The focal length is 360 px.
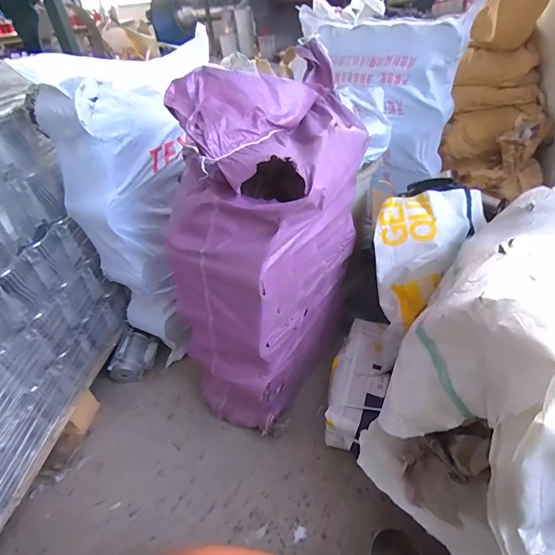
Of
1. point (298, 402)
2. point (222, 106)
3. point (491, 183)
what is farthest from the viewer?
point (491, 183)

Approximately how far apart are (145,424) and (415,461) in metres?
0.752

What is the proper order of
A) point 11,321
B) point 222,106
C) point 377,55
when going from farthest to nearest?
point 377,55 > point 11,321 > point 222,106

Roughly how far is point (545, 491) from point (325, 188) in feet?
1.784

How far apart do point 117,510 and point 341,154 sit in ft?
3.233

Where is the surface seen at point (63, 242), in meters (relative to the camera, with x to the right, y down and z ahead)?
(-0.550, -0.090, 0.919)

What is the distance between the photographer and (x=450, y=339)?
62.6 cm

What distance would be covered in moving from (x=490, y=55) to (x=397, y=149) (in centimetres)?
77.1

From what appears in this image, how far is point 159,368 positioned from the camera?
1.184m

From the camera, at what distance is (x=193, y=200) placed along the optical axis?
72.2 centimetres

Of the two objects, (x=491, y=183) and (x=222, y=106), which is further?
(x=491, y=183)

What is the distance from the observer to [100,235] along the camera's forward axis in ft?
2.937

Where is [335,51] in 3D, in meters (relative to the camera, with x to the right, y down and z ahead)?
(0.199, -0.778, 1.231)

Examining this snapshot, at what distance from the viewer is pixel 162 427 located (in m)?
1.043

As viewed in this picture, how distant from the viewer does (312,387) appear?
1096 millimetres

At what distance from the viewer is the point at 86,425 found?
3.467 feet

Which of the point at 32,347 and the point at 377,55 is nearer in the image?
the point at 32,347

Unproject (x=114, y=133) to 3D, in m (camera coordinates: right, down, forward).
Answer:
(-0.356, -0.316, 0.782)

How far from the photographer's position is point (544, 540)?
0.501m

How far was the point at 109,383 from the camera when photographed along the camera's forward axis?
1148 mm

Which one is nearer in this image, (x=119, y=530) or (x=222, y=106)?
(x=222, y=106)

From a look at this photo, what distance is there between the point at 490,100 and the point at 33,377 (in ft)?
6.703

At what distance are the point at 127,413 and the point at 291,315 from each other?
636 millimetres
